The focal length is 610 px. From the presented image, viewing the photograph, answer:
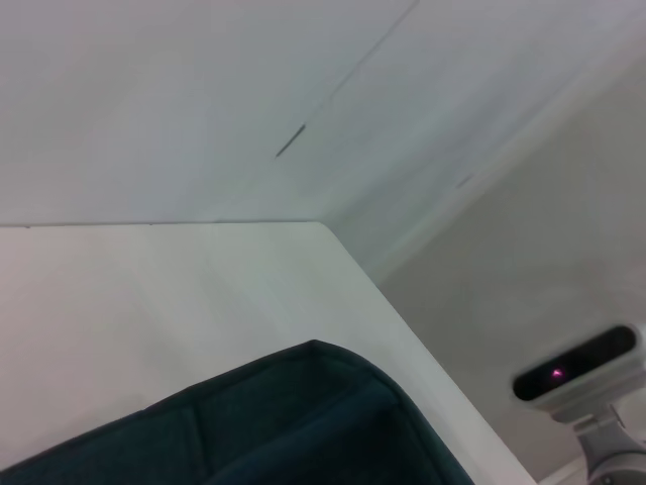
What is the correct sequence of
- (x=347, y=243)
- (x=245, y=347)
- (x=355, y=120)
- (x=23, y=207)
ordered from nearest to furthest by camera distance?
(x=23, y=207) → (x=245, y=347) → (x=355, y=120) → (x=347, y=243)

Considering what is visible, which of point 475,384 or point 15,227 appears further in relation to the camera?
point 475,384

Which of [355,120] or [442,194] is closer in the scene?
[355,120]

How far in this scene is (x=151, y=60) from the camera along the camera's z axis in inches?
15.41

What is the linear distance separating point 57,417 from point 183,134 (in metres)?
0.226

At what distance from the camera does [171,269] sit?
0.556 metres

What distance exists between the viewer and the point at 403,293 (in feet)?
5.418

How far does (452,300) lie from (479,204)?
25.8 centimetres

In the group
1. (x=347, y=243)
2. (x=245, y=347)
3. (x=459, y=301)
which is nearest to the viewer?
(x=245, y=347)

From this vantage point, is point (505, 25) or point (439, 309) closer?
point (505, 25)

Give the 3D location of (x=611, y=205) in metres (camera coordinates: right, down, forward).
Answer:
(0.685, -0.093, 1.444)

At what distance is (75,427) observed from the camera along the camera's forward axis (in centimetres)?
37.5

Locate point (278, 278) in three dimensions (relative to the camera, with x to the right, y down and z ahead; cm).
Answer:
(-4.3, 3.7, 69.1)

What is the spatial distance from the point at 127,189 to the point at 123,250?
0.055 meters

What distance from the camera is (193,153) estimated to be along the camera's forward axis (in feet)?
1.689

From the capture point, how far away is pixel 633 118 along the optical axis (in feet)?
4.619

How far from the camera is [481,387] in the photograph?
160.6 centimetres

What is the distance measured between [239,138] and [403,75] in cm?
20.7

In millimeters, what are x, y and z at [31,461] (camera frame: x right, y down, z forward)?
(-153, 116, 333)

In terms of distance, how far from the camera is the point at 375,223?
1100mm

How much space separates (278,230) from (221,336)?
0.823ft

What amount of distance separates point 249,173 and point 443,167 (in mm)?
536

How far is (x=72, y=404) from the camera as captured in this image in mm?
384
